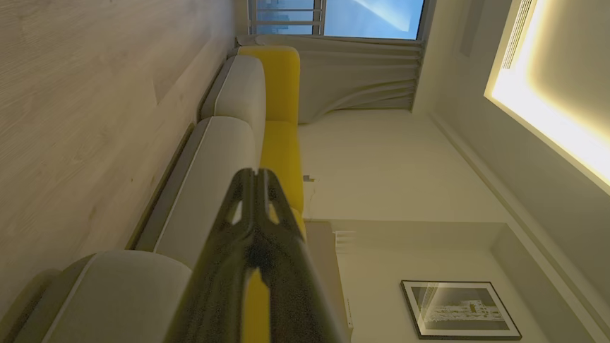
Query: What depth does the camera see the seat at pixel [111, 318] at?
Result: 0.58 m
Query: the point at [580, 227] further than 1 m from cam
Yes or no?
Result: Yes
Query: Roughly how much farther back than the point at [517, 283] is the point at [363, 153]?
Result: 0.78 m
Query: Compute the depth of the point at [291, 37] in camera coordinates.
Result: 3.62 m
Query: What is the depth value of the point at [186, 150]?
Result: 1.57 m
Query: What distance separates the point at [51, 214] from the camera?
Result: 0.71 m
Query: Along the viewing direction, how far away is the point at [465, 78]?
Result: 3.60 m
